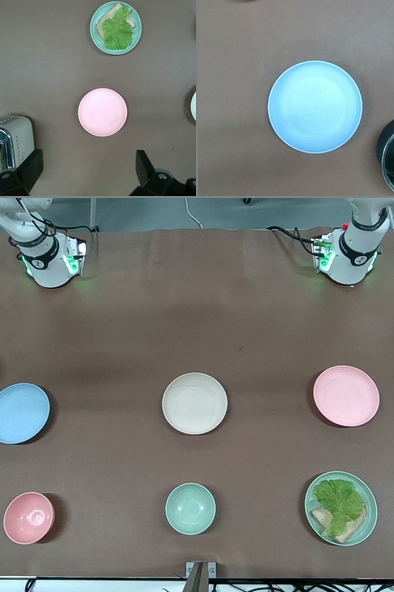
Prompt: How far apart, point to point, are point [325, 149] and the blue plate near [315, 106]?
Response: 96mm

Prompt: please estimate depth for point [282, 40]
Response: 636mm

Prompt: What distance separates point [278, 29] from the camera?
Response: 634mm

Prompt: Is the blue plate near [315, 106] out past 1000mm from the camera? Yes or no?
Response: No

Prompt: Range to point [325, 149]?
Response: 623mm

